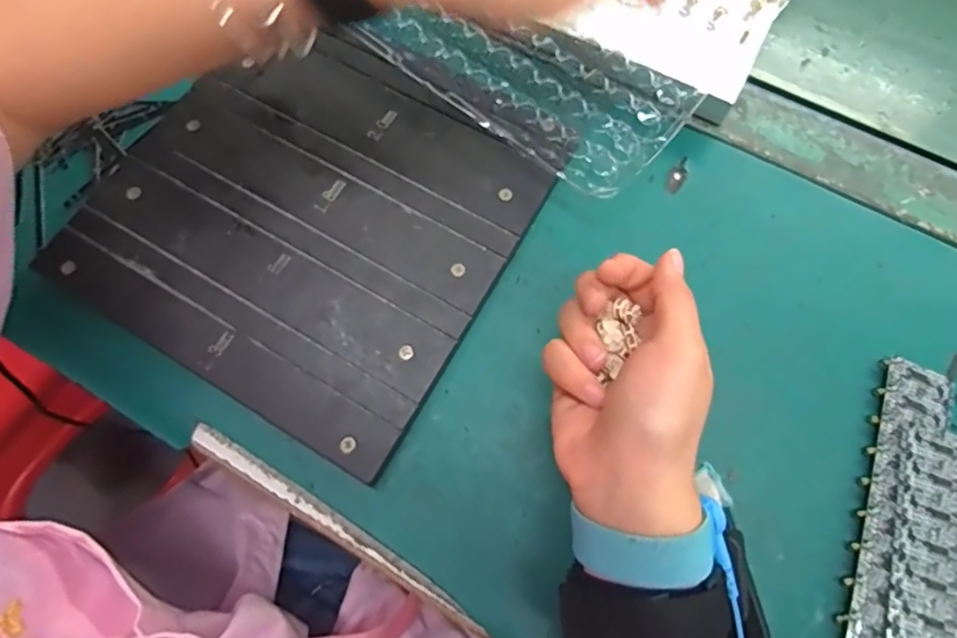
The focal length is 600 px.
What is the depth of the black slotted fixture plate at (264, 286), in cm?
34.8
